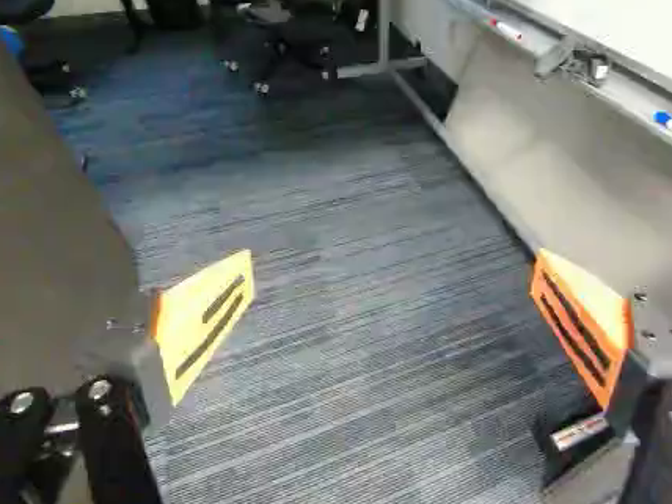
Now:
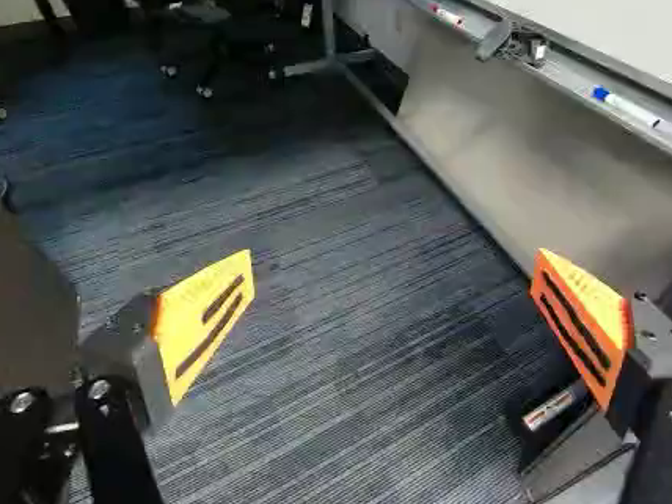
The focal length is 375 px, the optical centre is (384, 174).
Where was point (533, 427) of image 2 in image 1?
[561, 447]
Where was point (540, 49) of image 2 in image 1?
[601, 69]
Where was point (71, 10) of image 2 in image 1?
[149, 3]
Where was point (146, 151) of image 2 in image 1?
[207, 139]
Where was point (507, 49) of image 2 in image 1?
[568, 67]
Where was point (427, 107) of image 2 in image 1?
[476, 118]
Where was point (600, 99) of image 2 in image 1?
[662, 124]
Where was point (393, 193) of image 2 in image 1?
[435, 200]
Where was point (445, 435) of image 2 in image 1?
[471, 442]
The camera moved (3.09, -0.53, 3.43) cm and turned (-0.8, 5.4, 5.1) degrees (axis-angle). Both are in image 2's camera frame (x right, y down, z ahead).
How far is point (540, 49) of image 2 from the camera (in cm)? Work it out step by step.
Match in image 1: (601, 69)
Lens distortion: small
With the camera's turn undone = (601, 69) rotated by (0.8, -5.4, -5.1) degrees = (547, 52)
Shift in x = 547 - 540 = 7 px, too small to triangulate
Estimated depth ≈ 75.6 cm
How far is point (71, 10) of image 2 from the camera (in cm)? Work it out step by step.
Match in image 1: (149, 3)
Lens distortion: small
With the camera's turn undone = (149, 3) rotated by (0.8, -5.4, -5.1) degrees = (79, 9)
Shift in x = 79 - 71 = 8 px, too small to triangulate
Estimated depth ≈ 236.7 cm
